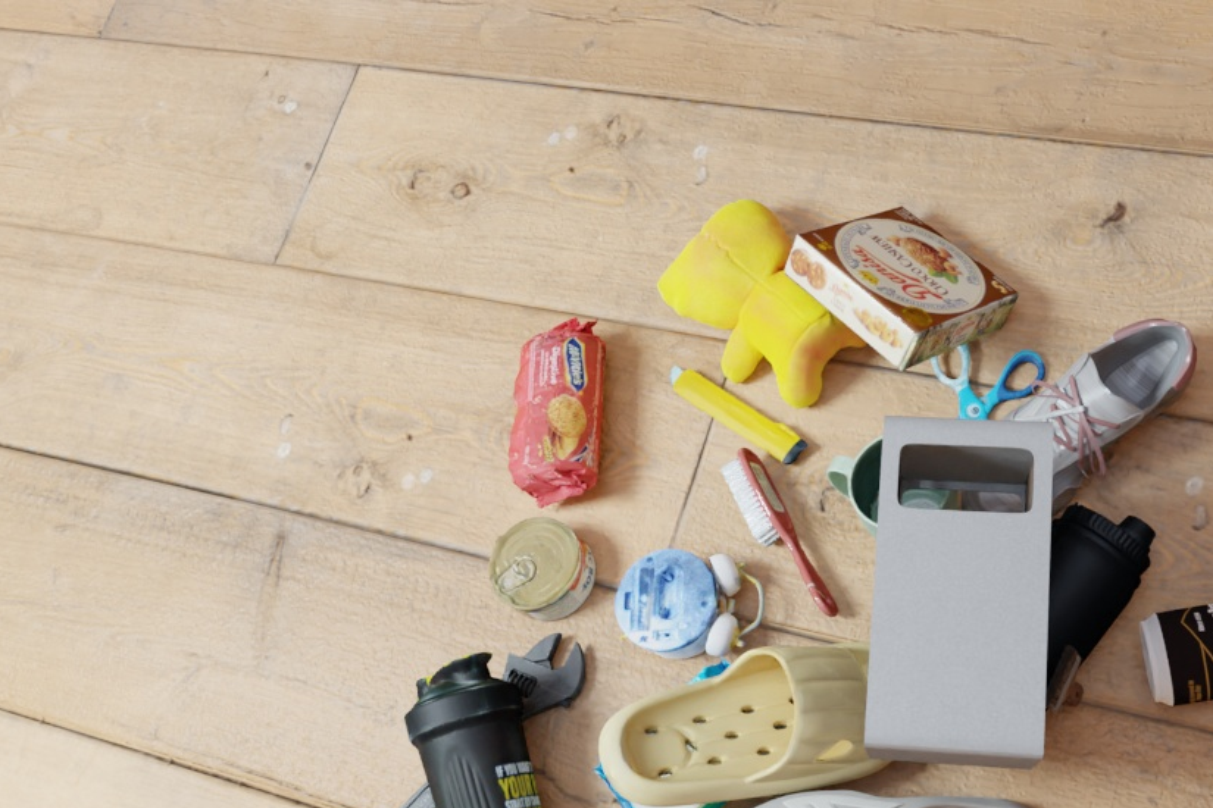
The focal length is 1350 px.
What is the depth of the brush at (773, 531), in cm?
114.2
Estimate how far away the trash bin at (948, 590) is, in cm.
94.7
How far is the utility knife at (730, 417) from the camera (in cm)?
120.0
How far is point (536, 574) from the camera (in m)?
1.154
